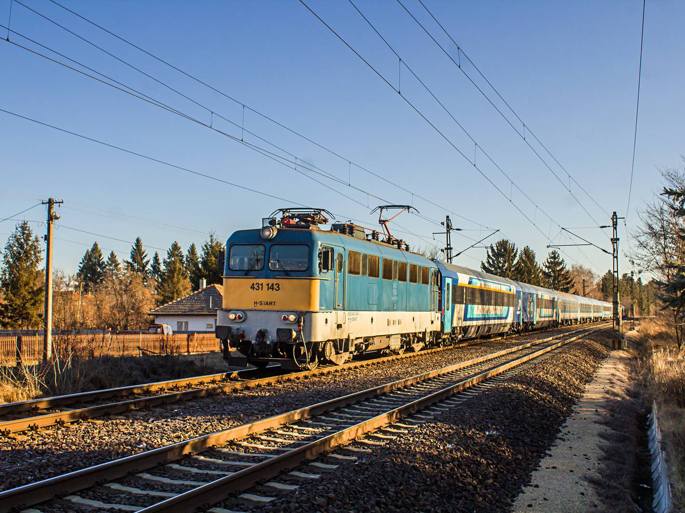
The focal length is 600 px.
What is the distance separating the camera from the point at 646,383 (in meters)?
17.0

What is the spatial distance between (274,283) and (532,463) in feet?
24.5

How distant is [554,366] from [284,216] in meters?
9.19

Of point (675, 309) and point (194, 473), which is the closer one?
point (194, 473)

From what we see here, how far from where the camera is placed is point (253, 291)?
13880 mm

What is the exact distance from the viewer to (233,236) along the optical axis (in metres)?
14.6

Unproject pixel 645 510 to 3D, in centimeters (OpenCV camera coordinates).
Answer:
(357, 300, 705)

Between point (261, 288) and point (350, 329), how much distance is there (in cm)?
272

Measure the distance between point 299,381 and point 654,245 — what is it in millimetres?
22702

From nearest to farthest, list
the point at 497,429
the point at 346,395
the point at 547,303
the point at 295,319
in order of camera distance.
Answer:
the point at 497,429 → the point at 346,395 → the point at 295,319 → the point at 547,303

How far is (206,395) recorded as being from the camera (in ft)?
36.0

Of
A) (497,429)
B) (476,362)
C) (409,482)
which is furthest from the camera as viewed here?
(476,362)

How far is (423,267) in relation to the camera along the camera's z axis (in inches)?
805

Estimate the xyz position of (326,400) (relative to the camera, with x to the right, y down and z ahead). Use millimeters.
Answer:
(-285, 2582, 10701)

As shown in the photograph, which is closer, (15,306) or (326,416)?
(326,416)

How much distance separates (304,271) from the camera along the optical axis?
13542 millimetres

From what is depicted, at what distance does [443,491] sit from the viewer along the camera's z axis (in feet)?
20.0

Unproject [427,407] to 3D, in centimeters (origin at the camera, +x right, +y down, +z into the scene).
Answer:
(150, 267, 1055)

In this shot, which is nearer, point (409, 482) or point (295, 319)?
point (409, 482)

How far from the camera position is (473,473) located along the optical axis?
6797 mm

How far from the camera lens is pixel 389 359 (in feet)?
60.6

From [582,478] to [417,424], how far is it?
8.29ft

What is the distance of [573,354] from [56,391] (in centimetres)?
1814
